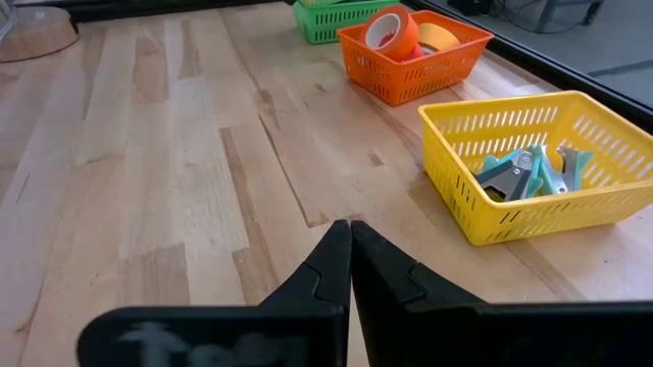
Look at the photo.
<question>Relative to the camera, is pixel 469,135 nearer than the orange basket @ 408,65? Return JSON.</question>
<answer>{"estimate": true}</answer>
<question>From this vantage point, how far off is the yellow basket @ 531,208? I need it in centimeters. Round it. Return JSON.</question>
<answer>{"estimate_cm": 20}</answer>
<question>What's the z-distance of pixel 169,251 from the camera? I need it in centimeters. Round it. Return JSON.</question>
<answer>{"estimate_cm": 23}</answer>
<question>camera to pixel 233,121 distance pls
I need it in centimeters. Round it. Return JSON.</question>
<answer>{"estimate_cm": 35}</answer>
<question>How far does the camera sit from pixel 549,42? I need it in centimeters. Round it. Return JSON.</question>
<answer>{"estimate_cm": 271}</answer>
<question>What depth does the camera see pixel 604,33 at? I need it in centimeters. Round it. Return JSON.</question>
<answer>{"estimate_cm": 282}</answer>
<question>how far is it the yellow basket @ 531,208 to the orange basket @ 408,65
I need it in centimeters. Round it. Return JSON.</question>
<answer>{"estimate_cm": 19}</answer>
